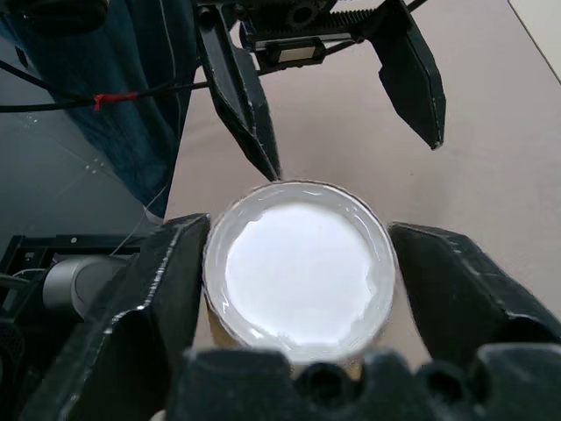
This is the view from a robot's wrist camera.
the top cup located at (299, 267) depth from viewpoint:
9.2 centimeters
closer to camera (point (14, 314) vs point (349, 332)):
point (349, 332)
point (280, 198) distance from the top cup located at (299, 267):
2.1 centimeters
